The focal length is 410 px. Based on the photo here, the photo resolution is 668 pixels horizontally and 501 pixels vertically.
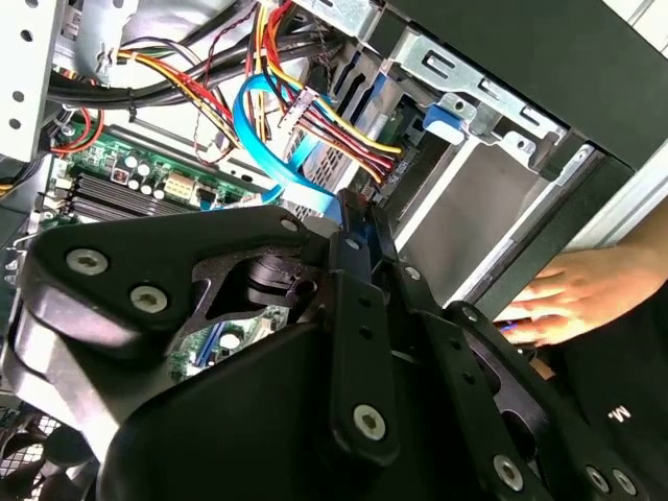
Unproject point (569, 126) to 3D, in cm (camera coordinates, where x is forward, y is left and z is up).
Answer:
(16.5, -9.6, 4.9)

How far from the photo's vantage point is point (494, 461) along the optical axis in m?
0.067

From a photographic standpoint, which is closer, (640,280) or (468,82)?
(468,82)

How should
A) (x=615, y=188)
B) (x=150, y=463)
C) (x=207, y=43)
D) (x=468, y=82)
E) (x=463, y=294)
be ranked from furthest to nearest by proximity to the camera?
(x=207, y=43)
(x=463, y=294)
(x=615, y=188)
(x=468, y=82)
(x=150, y=463)

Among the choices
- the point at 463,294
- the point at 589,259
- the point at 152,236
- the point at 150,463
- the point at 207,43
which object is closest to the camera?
the point at 150,463

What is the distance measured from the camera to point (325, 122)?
0.161 meters

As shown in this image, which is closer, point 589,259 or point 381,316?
point 381,316

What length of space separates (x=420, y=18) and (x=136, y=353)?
12.7 cm

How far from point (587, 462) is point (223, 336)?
36.9cm

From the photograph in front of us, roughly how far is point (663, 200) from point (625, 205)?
46 mm

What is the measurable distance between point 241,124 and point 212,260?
8.1 cm

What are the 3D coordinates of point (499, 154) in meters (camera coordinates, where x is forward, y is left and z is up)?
(0.247, -0.100, 0.056)

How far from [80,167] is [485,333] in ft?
0.986

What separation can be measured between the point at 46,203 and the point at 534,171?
0.311 meters

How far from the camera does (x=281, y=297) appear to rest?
0.371ft

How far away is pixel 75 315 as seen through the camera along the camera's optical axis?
0.213 feet

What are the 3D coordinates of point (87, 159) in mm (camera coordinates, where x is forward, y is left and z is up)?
(294, 177, 64)

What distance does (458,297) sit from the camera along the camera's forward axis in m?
0.216

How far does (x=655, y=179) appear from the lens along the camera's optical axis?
0.404 meters

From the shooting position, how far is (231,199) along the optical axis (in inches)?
13.00

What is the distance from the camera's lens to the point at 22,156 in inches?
5.75

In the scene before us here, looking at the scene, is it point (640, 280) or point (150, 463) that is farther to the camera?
point (640, 280)

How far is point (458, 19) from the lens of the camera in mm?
133
